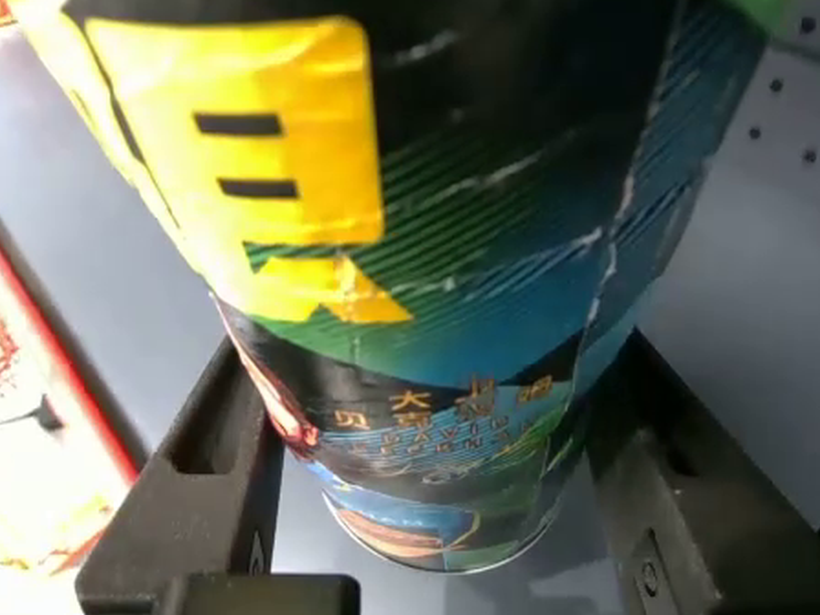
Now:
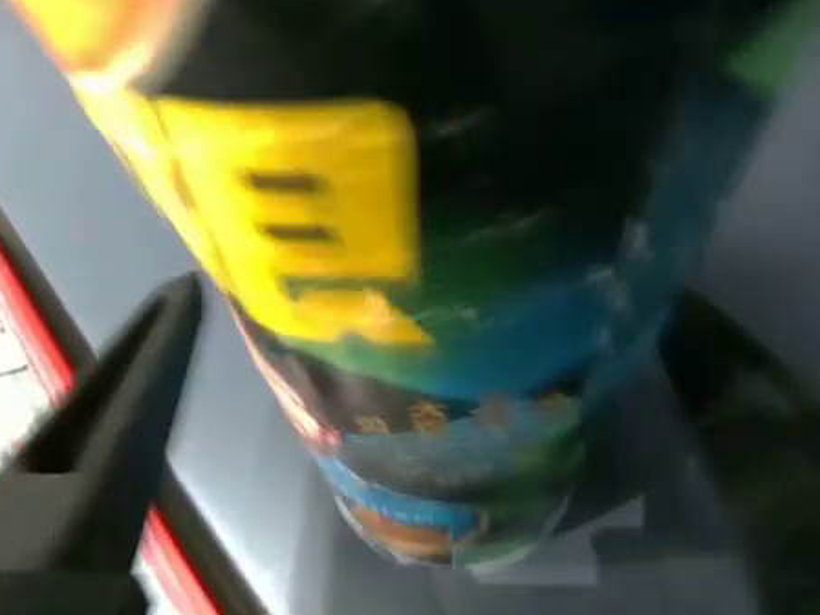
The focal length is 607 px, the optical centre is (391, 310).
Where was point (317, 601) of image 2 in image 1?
out of view
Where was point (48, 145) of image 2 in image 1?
[94, 247]
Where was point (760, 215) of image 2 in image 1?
[696, 329]
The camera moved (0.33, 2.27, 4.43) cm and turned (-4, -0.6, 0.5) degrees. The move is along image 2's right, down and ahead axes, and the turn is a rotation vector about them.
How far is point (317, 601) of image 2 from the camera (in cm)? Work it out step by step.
Same point in image 1: out of view, so can't triangulate
Depth ≈ 16.2 cm
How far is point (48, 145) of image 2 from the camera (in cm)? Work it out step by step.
Same point in image 1: (94, 247)
Lens distortion: small
Without the rotation = (94, 247) rotated by (4, 0.6, -0.5) degrees = (98, 207)
Disparity in y = 207 - 145 = 62 px
Pixels from centre = 207 - 310 = -103 px
Depth = (focal length * move down - pixels from centre * move ahead) / disparity = (607 * 2.27 - (-103) * 4.43) / 62 = (1377.89 - (-456.29)) / 62 = 1834.18 / 62 = 29.6 cm
